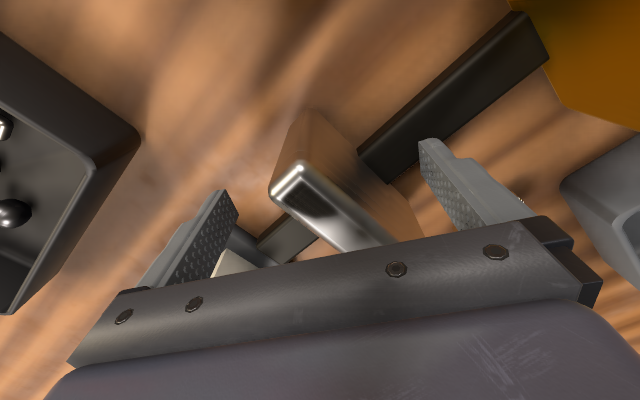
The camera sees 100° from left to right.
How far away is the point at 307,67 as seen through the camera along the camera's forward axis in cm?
16.5

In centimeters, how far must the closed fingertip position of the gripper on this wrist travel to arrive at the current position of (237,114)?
7.7

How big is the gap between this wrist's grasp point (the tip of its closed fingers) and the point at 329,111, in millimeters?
53

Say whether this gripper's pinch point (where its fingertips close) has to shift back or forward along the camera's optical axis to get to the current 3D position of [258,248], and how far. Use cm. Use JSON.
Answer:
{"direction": "forward", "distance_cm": 6.6}

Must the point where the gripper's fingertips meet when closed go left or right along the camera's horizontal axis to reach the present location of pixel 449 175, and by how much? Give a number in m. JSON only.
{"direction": "right", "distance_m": 0.051}

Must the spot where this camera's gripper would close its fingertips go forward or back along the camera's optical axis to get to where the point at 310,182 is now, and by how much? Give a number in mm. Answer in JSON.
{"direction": "back", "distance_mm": 50}

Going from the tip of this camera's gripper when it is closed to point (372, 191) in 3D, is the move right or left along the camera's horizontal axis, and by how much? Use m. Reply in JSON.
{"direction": "right", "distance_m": 0.028}

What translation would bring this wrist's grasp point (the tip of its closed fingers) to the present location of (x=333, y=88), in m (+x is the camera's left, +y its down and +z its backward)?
(-0.008, -0.060, -0.016)

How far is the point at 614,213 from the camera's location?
0.539 feet

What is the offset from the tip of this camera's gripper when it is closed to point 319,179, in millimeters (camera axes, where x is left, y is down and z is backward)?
(1, 3, 49)

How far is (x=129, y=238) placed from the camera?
0.792 ft

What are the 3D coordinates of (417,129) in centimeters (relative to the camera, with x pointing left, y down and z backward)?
(-6.0, -4.3, -16.6)

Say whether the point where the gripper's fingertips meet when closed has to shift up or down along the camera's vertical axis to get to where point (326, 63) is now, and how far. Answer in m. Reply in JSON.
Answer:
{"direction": "up", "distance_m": 0.072}

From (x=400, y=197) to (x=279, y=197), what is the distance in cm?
11.5

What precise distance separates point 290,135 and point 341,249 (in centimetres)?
7.0

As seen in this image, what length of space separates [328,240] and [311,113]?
0.266 ft

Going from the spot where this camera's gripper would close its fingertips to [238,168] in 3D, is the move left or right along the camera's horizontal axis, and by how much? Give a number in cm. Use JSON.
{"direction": "left", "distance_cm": 6.2}

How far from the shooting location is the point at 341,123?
18.3cm

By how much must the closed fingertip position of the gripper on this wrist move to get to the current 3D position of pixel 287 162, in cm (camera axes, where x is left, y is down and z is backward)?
(1.4, -0.5, 4.4)

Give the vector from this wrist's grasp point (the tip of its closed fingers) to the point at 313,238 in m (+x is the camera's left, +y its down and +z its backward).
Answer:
(0.006, 0.042, -0.059)
